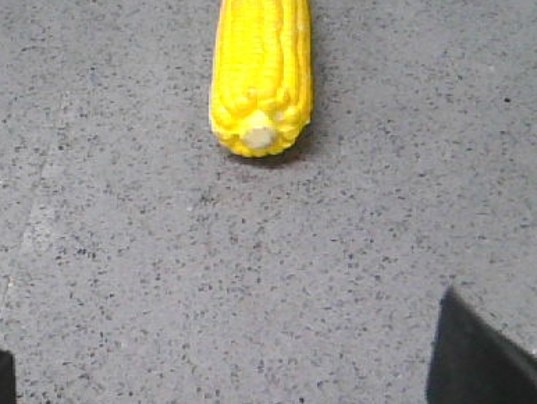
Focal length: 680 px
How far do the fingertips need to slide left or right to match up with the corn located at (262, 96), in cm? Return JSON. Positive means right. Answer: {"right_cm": 2.2}
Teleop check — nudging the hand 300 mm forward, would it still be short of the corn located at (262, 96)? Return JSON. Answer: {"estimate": false}
